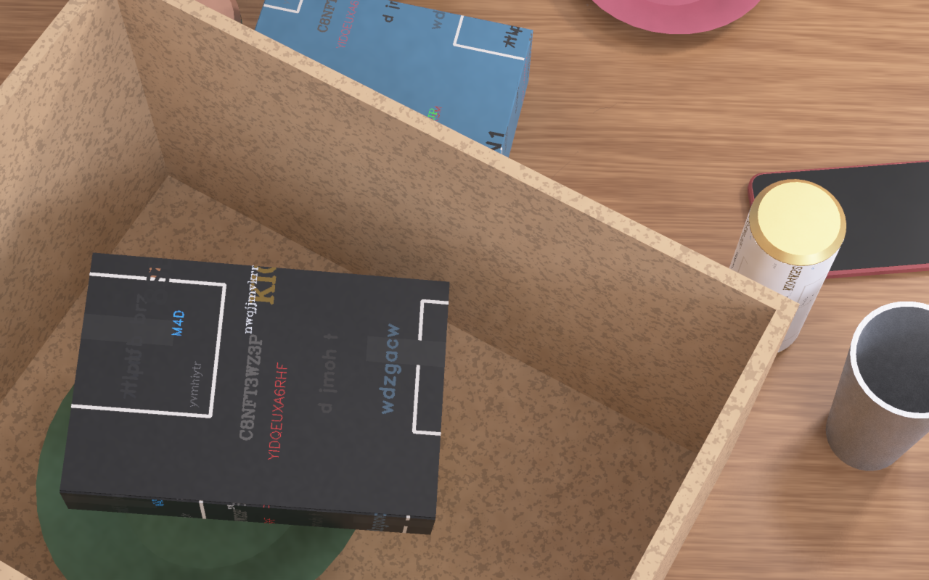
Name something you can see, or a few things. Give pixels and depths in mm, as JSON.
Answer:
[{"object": "can", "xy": [791, 243], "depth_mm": 929}]

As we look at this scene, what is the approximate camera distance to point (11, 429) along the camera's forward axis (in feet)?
3.336

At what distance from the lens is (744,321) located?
84.5 cm

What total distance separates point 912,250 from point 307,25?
0.402 m

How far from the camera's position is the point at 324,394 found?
86.8 centimetres

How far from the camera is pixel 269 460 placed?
854 millimetres

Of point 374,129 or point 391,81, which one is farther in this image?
point 391,81

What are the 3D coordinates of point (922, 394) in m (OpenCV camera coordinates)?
(0.264, 0.060, 0.991)

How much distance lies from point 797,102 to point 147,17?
440 mm

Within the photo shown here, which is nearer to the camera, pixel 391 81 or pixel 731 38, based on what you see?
pixel 391 81

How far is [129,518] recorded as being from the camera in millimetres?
940

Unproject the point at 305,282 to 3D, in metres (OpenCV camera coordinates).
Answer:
(-0.082, -0.004, 0.888)

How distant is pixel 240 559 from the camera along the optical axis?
3.009ft

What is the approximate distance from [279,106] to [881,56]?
0.439 m

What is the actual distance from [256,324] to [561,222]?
16.4 centimetres

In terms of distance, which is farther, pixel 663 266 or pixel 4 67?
pixel 4 67

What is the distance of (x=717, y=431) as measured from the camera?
2.597 ft

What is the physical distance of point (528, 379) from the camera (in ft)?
3.396
